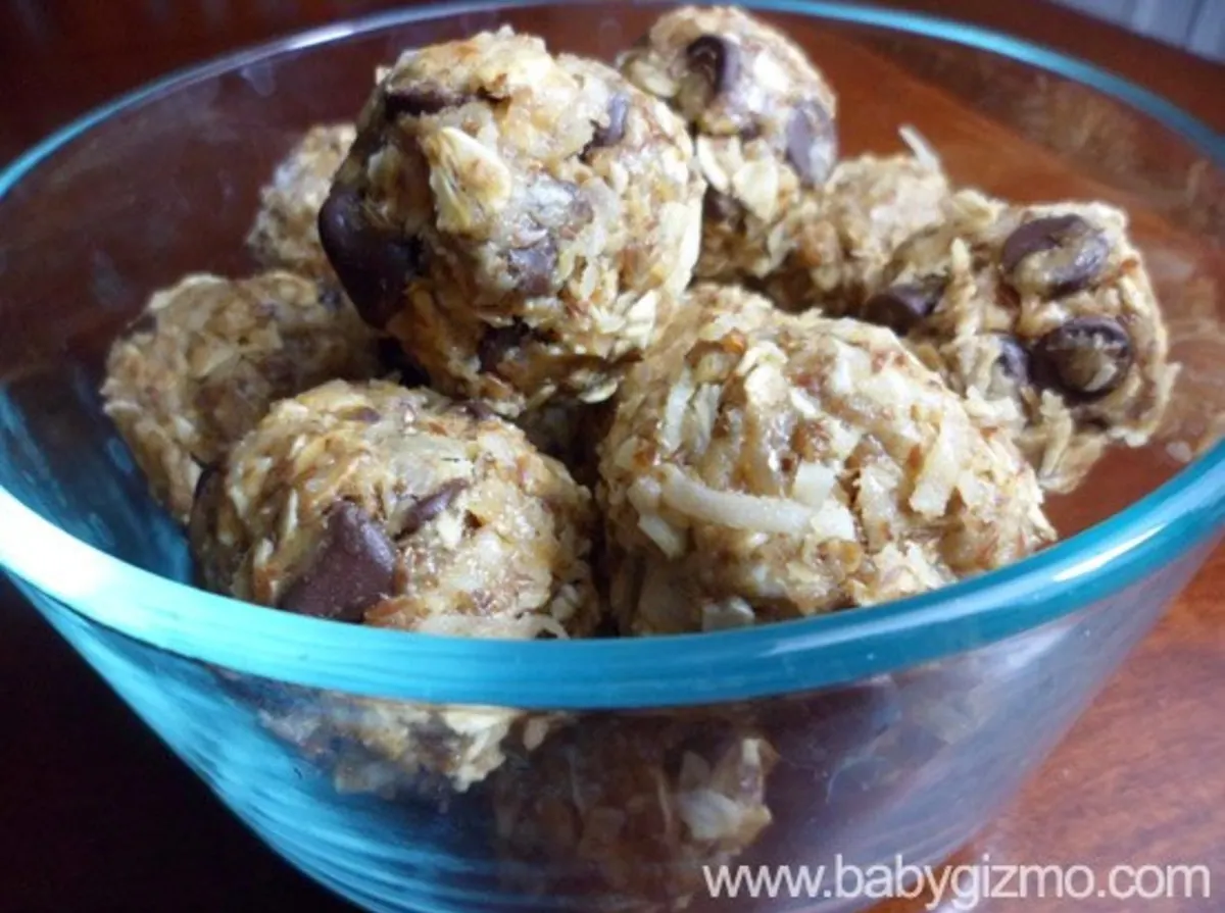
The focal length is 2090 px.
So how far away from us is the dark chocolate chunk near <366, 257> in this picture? Close to 196 millimeters.
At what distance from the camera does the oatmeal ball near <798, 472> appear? It's roughly 175 millimeters from the lens.
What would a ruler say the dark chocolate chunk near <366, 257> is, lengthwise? I'd guess 13 millimeters.
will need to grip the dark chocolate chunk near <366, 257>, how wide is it That'd be about 8 millimeters.
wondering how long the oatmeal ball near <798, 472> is around 37 millimeters
